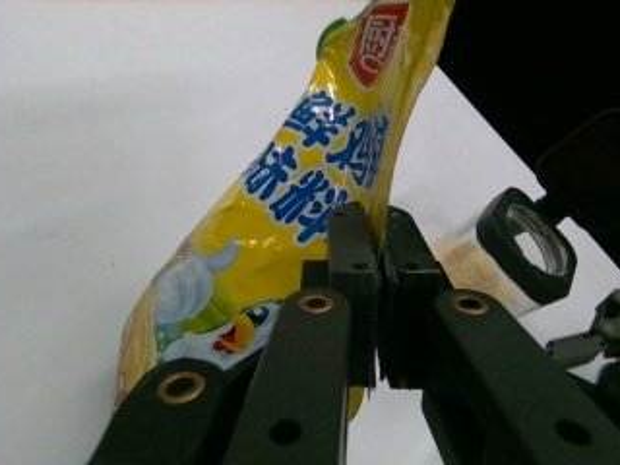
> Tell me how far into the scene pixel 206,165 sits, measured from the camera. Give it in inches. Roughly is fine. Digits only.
11
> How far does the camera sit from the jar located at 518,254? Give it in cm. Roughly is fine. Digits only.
26
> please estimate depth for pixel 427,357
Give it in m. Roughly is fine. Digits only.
0.08
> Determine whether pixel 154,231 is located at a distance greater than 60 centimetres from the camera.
no
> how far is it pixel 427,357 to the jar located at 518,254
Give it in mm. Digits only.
211
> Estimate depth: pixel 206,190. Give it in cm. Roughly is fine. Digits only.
27
